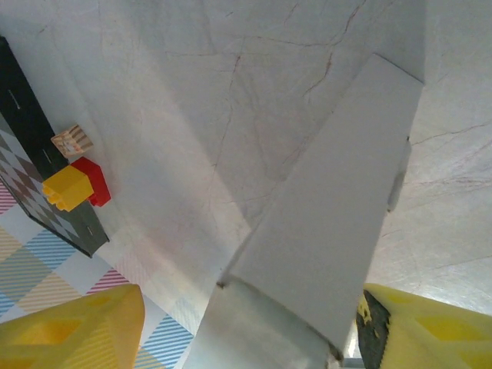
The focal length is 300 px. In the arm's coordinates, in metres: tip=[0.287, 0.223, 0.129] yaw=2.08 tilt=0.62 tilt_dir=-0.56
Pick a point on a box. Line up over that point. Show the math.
Box: at (330, 207)
Going straight down, the gripper lands at: (358, 125)
Offset right in the image ~ 0.013 m (measured parallel to the ground, though from here the point appears left of the landing spot)
Offset up in the image ~ 0.027 m (measured parallel to the ground, though from here the point appears below the landing spot)
Image right, in the arm's axes = (cos(yaw), sin(yaw)) = (cos(2.08), sin(2.08)) = (-0.487, 0.873)
Image up, in the arm's axes = (-sin(yaw), cos(yaw)) = (-0.873, -0.487)
Move = offset right * image right + offset up * image up = 0.013 * (-0.487, 0.873) + 0.027 * (-0.873, -0.487) = (-0.030, -0.002) m
Goal = tip + move = (0.287, 0.223) + (-0.030, -0.002) = (0.257, 0.221) m
Distance to move = sqrt((-0.030)**2 + (-0.002)**2) = 0.030 m
Lined up already (within 0.02 m)? 0.030 >= 0.02, so no
